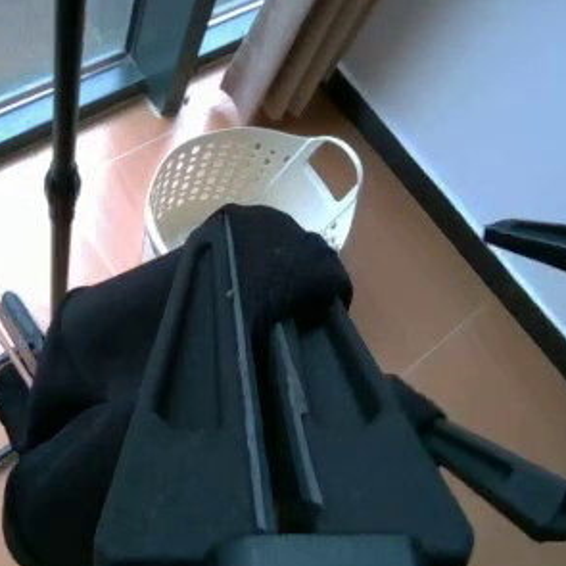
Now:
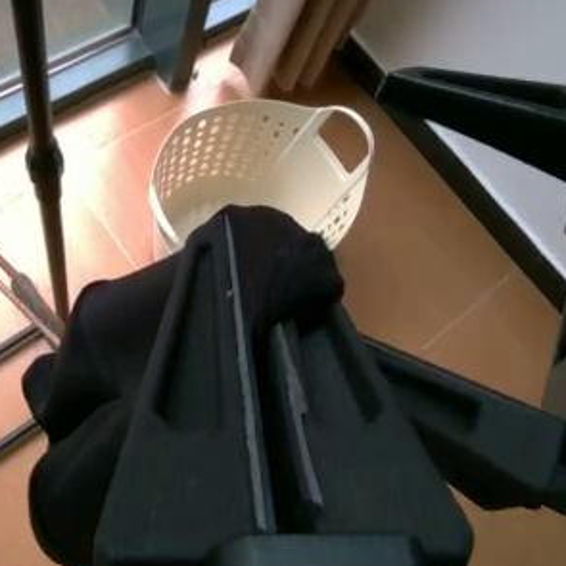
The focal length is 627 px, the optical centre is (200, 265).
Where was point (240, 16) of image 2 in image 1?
[233, 44]
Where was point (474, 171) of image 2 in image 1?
[456, 205]
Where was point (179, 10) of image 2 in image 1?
[175, 36]
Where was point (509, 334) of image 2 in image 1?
[487, 361]
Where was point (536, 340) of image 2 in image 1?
[514, 364]
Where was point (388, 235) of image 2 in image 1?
[372, 262]
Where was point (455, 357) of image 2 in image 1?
[436, 383]
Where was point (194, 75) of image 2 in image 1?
[185, 101]
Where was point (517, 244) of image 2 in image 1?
[495, 274]
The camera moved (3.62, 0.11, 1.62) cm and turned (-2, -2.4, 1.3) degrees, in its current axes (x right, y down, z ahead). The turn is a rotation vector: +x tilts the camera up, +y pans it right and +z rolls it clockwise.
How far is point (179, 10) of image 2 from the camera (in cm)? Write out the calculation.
Match in image 1: (175, 36)
Lens distortion: small
Corrected for the turn = (175, 36) rotated by (2, 2.4, -1.3) degrees = (196, 11)
Disparity in x = 196 - 179 = 17 px
Pixels from centre = 196 - 200 = -4 px
Depth = (focal length * move right - pixels from centre * move ahead) / disparity = (627 * 3.62 - (-4) * 1.62) / 17 = (2269.74 - (-6.48)) / 17 = 2276.22 / 17 = 133.9 cm
